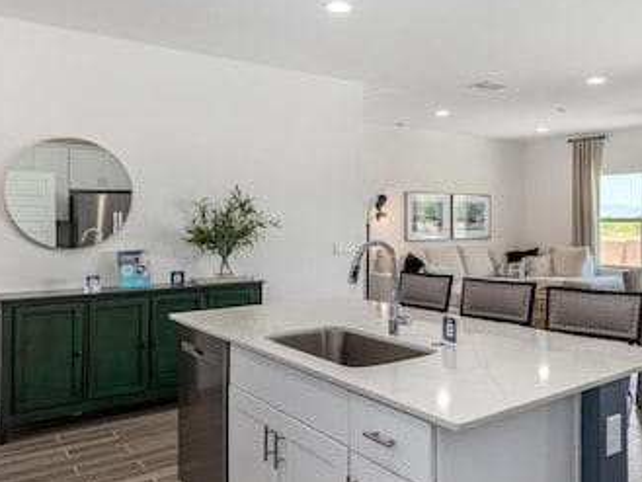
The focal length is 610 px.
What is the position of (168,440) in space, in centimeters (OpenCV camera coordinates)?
(-90, 122, 405)

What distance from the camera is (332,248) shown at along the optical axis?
18.9 ft

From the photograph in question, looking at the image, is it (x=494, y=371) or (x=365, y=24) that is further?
(x=365, y=24)

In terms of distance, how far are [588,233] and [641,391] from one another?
16.5 ft

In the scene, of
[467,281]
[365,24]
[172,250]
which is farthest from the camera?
[172,250]

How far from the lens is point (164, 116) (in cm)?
492

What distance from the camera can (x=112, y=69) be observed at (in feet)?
15.5

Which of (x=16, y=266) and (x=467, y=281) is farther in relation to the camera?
(x=16, y=266)

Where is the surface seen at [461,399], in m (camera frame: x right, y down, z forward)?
(0.39, 0.43, 1.64)

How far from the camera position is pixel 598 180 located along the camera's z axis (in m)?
8.61

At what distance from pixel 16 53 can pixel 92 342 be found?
199 cm

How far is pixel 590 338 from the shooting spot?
2.47 meters

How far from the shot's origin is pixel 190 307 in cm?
462

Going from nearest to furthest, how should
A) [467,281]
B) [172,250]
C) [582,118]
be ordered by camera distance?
[467,281] → [172,250] → [582,118]

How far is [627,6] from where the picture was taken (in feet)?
11.2

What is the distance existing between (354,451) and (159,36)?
3651 millimetres

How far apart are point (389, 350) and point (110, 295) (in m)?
2.48

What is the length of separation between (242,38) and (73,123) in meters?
1.33

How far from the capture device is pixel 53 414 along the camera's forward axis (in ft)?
13.9

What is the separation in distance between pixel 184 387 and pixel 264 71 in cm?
311

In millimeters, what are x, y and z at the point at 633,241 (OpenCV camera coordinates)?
(4534, 10, 8236)

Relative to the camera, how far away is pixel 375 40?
4.38 m

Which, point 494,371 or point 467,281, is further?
point 467,281
